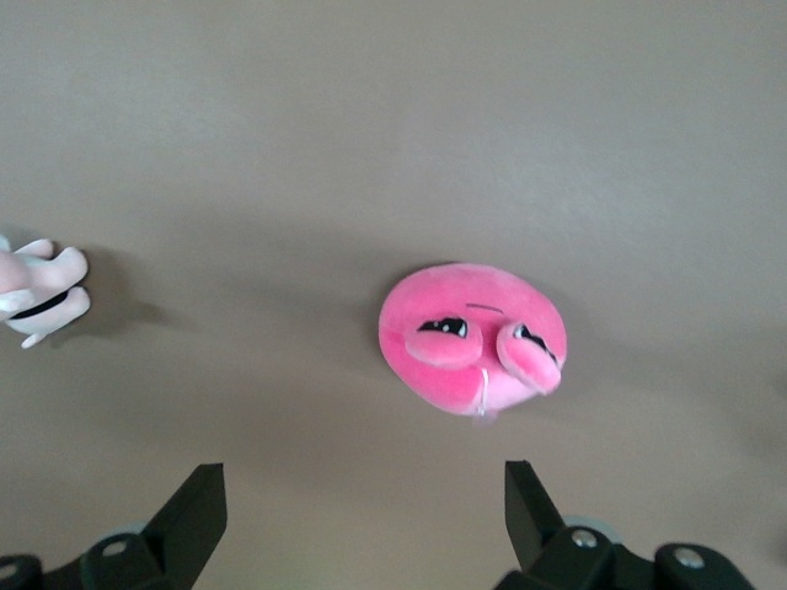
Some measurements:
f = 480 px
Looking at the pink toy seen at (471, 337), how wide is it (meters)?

I'd say 0.190 m.

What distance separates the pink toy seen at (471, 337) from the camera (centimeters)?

Looks like 37.5 cm.

